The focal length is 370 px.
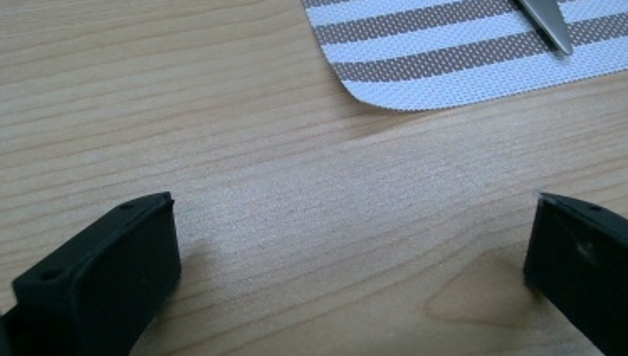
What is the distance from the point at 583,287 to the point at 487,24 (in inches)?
4.29

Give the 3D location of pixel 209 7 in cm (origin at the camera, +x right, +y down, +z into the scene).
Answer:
(-4.2, -6.8, 14.7)

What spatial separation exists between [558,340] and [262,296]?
0.076 m

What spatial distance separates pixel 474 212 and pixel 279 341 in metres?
0.066

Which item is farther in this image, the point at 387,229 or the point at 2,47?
the point at 2,47

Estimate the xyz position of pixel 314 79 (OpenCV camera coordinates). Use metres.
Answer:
(0.000, -0.034, 0.129)

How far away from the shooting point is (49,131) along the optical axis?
119 mm

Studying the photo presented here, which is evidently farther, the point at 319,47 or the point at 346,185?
the point at 319,47

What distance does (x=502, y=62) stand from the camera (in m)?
0.132

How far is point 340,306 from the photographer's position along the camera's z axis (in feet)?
0.308

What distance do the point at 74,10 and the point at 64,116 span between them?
0.053 m

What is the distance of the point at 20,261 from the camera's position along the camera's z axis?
0.100 meters

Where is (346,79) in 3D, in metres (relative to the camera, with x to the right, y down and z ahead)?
(0.011, -0.032, 0.121)

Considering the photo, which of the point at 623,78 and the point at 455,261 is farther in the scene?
the point at 623,78

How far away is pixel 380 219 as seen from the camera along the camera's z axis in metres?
0.105

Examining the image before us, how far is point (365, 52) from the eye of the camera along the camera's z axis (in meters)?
0.134

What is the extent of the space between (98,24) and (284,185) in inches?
4.02

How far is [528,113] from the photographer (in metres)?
0.123

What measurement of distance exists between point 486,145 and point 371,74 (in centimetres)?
4.4

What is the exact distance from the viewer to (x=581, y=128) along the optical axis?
12.0cm

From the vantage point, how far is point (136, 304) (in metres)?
0.071
